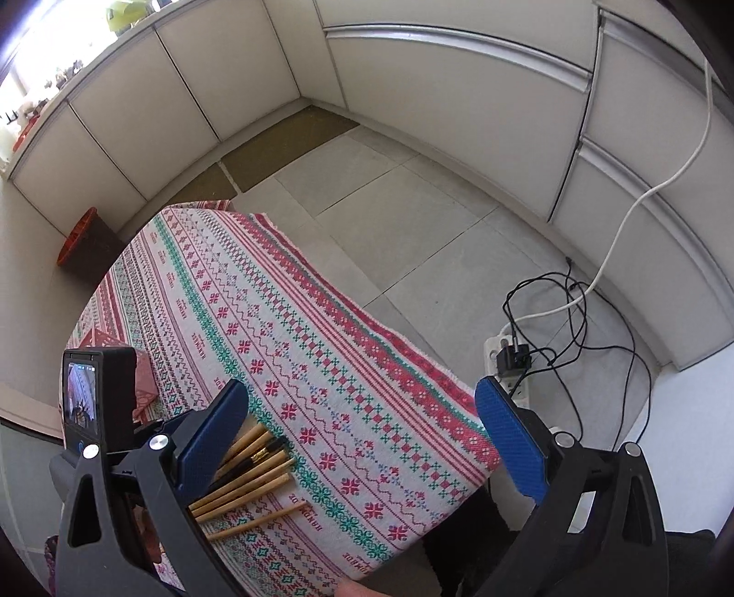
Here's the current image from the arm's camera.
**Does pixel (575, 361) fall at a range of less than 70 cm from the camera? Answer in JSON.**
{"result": true}

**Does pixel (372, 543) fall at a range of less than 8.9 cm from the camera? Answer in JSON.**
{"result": false}

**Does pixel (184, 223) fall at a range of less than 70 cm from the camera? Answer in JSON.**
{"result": true}

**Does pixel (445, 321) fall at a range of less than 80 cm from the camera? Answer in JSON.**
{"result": true}

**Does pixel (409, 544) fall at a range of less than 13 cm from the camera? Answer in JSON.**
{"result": false}

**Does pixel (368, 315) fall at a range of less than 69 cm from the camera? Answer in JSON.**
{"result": true}

